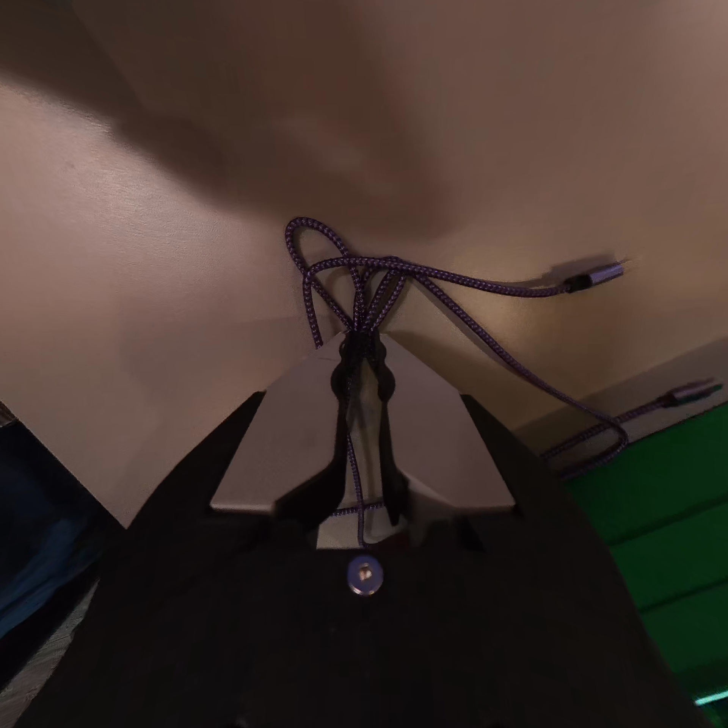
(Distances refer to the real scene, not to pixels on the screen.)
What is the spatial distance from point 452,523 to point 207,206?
0.490 ft

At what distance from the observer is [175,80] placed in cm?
11.7

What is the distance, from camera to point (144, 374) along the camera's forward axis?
15.6 cm

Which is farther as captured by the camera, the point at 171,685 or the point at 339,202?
the point at 339,202

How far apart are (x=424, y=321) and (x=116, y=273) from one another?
145 mm

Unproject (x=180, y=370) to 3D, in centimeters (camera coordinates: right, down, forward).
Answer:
(-9.4, 0.3, 15.6)

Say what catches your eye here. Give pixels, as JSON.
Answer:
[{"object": "purple USB cable", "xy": [464, 280]}]

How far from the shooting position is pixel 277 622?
4.4cm

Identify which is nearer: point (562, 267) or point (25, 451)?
point (562, 267)

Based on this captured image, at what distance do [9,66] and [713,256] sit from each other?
30.9cm

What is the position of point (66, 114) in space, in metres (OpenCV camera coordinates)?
(-0.116, -0.097, 0.119)

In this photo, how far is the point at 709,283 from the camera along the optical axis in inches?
6.05

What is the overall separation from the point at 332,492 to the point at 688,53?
0.21 meters

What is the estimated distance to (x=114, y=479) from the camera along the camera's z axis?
17.6cm

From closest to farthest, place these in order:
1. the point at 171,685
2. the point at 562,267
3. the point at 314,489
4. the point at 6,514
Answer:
the point at 171,685 < the point at 314,489 < the point at 562,267 < the point at 6,514

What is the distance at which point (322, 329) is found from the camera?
153mm

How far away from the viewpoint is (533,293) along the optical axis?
0.476 feet

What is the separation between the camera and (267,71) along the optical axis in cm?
11.7
